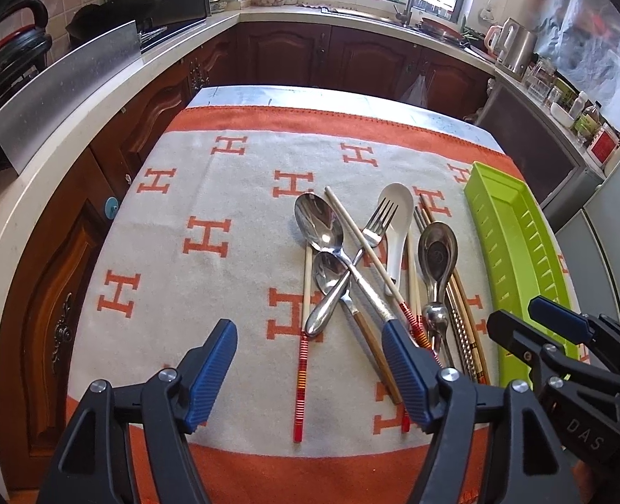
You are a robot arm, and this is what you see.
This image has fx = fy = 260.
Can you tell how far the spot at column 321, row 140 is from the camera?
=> 0.340 m
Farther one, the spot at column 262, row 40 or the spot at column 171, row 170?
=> the spot at column 262, row 40
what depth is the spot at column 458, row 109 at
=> 0.929 m
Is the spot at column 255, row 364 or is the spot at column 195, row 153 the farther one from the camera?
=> the spot at column 195, row 153
